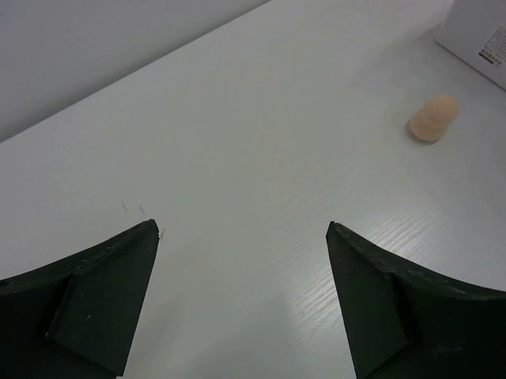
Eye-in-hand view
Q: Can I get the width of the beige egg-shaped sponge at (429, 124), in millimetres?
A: Approximately 36 mm.
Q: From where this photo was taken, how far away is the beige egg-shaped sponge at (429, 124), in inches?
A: Roughly 13 in from the viewpoint.
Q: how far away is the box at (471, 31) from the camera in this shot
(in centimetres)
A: About 38 cm from the camera.
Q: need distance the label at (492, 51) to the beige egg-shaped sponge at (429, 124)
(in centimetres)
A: Roughly 14 cm in a straight line.
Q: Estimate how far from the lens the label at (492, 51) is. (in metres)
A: The label at (492, 51) sits about 0.37 m away.
